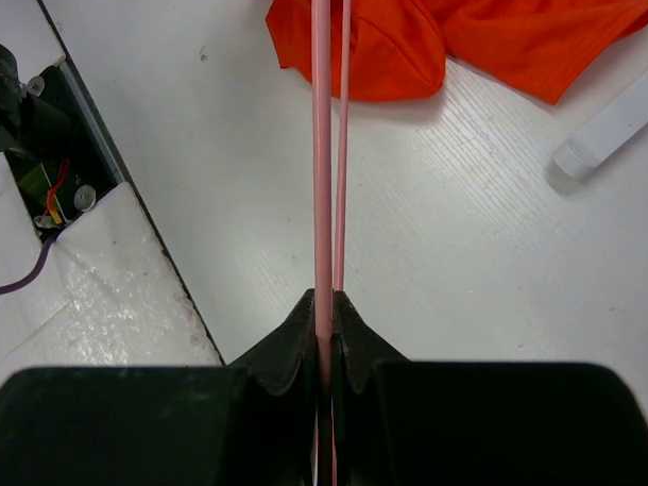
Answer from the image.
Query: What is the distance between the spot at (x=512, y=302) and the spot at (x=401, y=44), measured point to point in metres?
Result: 0.222 m
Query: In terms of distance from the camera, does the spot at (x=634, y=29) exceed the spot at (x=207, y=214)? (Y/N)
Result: N
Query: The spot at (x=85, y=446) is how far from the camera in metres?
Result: 0.030 m
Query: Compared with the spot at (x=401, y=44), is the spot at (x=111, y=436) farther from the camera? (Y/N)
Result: N
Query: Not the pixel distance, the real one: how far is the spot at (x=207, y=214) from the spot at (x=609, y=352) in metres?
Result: 0.357 m
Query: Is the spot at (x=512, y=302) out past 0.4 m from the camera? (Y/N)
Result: N
